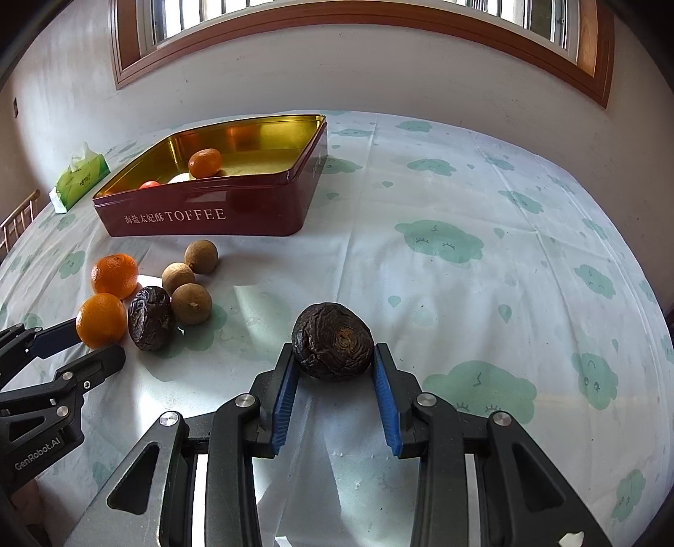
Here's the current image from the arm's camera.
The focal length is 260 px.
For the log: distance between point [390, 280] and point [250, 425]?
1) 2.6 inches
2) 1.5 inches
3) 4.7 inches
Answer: 3)
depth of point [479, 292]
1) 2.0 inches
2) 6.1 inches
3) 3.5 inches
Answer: 2)
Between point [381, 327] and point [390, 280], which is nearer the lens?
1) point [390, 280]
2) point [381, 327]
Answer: 2)
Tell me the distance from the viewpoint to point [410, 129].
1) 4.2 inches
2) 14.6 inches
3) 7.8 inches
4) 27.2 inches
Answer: 2)
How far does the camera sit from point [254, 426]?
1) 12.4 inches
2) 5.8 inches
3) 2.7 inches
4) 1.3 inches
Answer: 3)
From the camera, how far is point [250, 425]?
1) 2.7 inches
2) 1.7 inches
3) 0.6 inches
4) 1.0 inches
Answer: 1)
